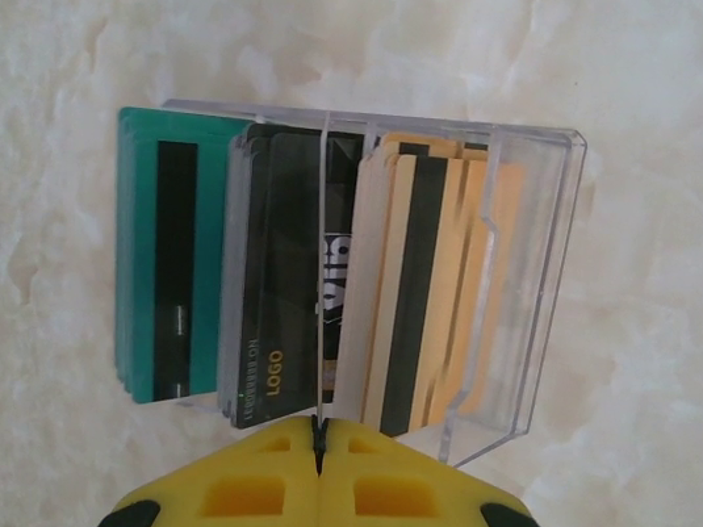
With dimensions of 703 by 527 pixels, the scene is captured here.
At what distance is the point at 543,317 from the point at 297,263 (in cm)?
8.7

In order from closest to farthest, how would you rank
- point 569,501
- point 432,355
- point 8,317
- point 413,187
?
point 413,187 < point 432,355 < point 569,501 < point 8,317

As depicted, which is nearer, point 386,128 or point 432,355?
point 432,355

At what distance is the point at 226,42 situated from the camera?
0.715 feet

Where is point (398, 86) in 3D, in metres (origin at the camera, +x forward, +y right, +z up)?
(0.188, 0.017, 0.064)

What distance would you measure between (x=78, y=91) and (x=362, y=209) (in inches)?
8.21

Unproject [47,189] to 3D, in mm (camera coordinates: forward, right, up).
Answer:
(289, -177, 43)

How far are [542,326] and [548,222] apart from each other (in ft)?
0.116

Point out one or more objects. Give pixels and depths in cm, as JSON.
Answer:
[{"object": "box", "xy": [536, 270], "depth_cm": 17.7}]

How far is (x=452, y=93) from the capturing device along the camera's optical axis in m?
0.180

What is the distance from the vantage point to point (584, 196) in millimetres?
168

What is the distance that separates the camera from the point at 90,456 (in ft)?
1.023

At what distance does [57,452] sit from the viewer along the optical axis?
1.078 ft

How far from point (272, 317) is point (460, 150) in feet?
0.246

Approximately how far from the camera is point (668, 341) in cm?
16.4

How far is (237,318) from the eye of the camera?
0.151 m

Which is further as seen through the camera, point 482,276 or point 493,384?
point 493,384

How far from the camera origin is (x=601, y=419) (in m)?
0.176
